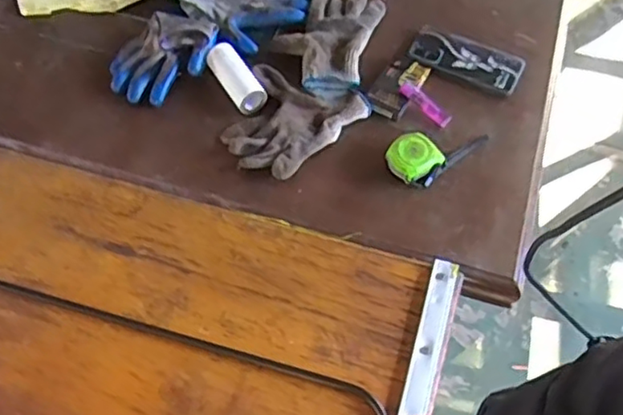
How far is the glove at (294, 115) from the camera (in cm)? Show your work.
Edges: (255, 74), (370, 109)
Physical size ≈ 15.6 cm
Size in the image = sqrt((370 - 255)^2 + (109 - 74)^2) = 120 px
Focal length ≈ 630 px
Distance = focal length * physical size / size in the image = 630 * 15.6 / 120 = 81.9 cm
